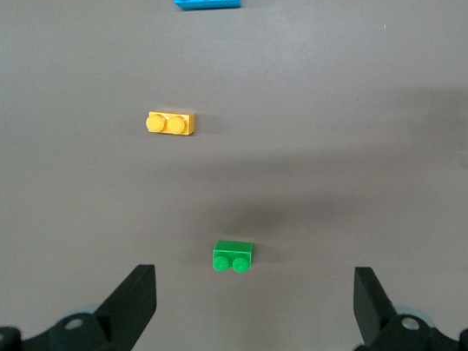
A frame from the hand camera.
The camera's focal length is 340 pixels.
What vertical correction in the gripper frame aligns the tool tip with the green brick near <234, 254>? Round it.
down 15 cm
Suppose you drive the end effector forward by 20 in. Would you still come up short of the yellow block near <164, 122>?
nope
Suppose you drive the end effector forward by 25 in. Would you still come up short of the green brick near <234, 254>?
nope
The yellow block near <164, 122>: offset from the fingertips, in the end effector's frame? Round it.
left 16 cm, then up 7 cm, then forward 35 cm
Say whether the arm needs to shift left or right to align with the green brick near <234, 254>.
left
